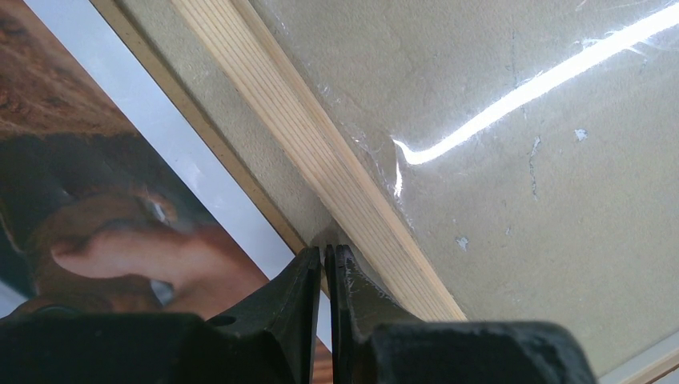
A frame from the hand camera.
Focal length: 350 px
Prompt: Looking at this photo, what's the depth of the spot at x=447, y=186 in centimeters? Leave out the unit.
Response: 15.2

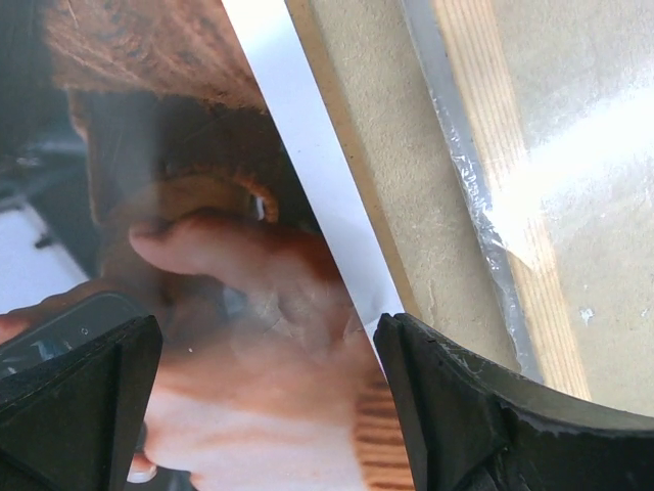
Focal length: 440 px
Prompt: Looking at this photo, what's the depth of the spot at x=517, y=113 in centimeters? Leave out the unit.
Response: 14.5

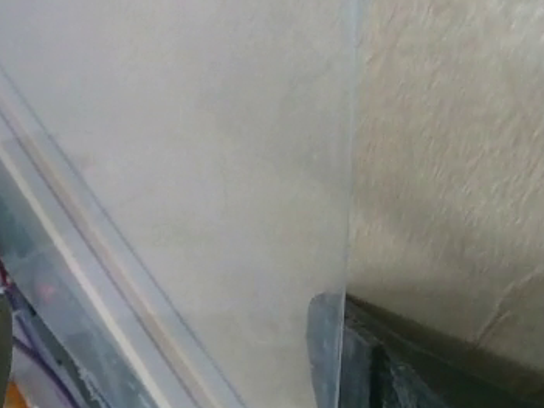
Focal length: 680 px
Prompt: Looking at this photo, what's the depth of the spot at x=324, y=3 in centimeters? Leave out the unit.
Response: 11.8

